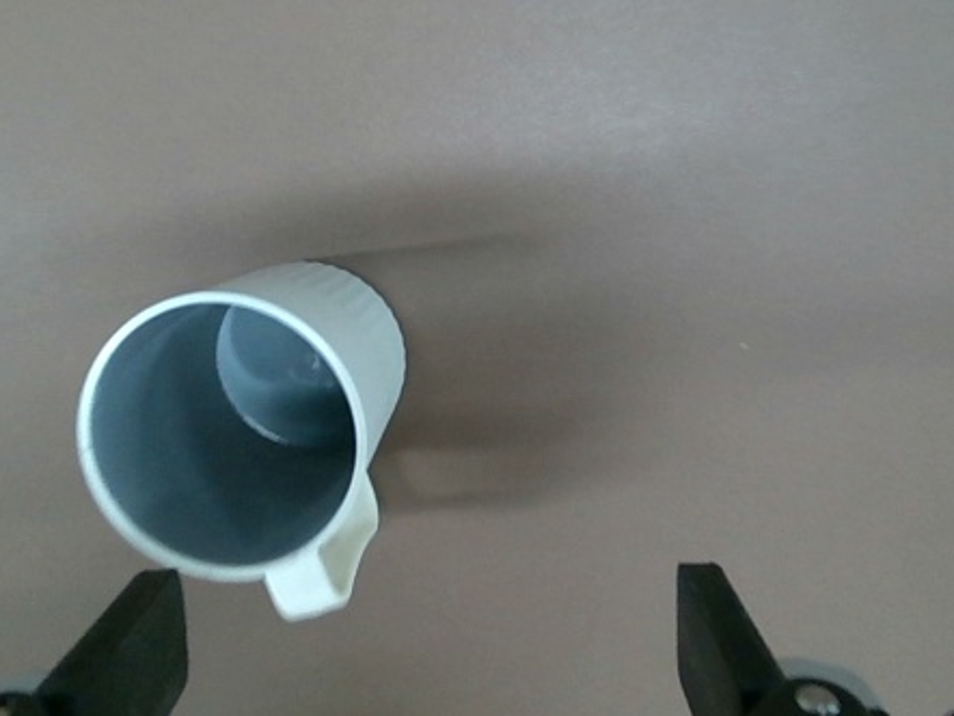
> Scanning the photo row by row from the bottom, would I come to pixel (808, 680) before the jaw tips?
Yes.
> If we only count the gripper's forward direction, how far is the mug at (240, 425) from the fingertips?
Approximately 16.5 cm.
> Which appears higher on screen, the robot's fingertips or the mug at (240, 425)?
The mug at (240, 425).
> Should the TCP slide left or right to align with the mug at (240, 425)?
Left.
